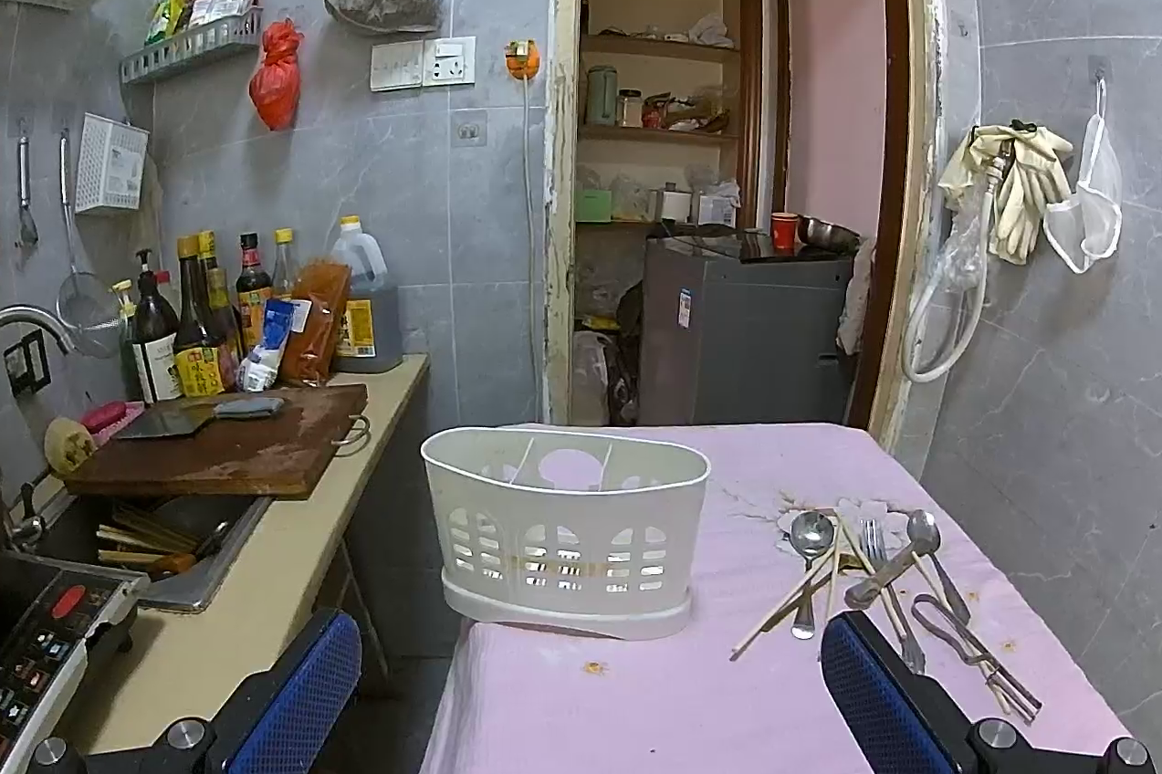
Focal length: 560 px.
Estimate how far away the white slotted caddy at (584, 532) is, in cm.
37.3
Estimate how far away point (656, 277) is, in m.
1.598
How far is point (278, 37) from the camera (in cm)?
59.9
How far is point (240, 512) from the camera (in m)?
0.496
